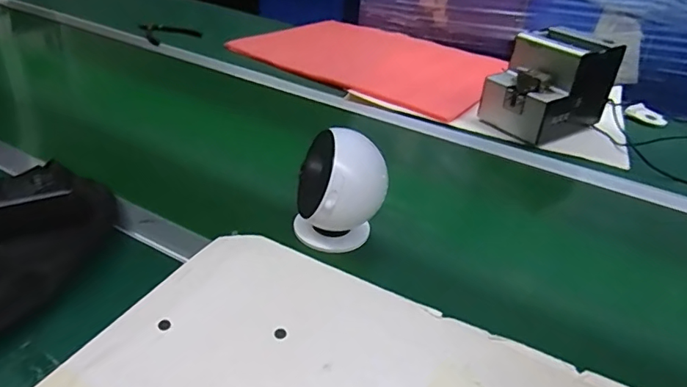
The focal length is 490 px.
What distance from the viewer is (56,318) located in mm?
423

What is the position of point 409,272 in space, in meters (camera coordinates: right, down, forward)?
(0.179, 0.216, 1.349)

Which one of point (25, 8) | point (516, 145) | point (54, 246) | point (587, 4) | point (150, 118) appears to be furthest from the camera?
point (25, 8)

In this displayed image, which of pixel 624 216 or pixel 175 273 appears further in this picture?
pixel 624 216

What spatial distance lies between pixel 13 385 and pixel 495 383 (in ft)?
1.24

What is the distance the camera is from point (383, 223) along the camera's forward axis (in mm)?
1345

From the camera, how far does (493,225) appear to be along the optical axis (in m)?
1.25

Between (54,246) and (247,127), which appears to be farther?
(247,127)

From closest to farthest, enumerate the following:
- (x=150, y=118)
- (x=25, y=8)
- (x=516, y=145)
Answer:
1. (x=516, y=145)
2. (x=150, y=118)
3. (x=25, y=8)

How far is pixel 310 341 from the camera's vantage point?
429mm

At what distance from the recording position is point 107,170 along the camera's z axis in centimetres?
86.0

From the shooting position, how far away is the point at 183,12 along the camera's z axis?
54.99 inches

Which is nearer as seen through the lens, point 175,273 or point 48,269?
point 48,269

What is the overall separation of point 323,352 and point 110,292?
20.4 cm

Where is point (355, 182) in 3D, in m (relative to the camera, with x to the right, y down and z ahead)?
(0.012, -0.011, 0.496)

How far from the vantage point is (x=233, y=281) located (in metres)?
0.48

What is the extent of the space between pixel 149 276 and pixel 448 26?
97.0 centimetres

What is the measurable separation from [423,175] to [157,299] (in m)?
0.93

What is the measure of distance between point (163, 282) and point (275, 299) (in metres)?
0.11

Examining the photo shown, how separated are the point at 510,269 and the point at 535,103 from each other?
0.59 m

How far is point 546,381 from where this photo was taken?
0.41 metres

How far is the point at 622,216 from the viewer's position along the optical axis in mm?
1119

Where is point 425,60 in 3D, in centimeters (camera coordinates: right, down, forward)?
(18.1, -29.4, 109.2)
